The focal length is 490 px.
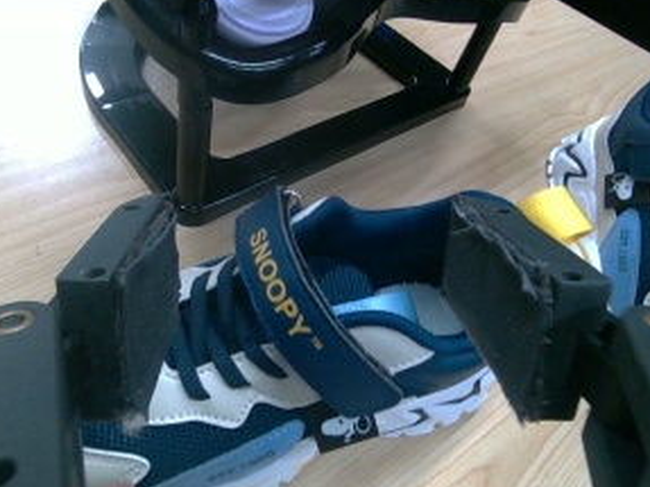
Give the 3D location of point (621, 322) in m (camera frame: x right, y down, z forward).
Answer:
(0.043, 0.011, 0.075)

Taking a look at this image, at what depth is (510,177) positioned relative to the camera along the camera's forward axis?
0.366 metres

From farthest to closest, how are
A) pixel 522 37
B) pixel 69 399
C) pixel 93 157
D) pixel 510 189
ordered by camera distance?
pixel 522 37
pixel 510 189
pixel 93 157
pixel 69 399

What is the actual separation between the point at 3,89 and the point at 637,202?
1.273 ft

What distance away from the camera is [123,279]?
74mm

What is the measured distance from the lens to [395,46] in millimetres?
421

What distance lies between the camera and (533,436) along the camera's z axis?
24.7 cm

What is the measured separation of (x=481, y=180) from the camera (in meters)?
0.356

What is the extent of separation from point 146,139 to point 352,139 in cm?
13.5

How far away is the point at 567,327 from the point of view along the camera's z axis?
3.18 inches

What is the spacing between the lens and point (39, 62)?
32.4 cm

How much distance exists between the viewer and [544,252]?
8.9cm

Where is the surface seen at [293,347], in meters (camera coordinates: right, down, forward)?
(-0.010, 0.032, 0.151)

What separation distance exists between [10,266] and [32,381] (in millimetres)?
210

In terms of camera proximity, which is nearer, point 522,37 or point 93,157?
point 93,157

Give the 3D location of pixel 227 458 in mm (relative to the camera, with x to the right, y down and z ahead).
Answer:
(-33, 72, 162)

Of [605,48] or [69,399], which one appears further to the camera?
[605,48]

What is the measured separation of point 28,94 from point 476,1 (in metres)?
0.285

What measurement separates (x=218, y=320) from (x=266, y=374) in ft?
0.081

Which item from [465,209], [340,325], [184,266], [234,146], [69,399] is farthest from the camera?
[234,146]

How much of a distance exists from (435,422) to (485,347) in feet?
0.466

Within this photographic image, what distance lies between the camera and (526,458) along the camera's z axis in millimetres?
238

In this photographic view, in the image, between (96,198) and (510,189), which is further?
(510,189)
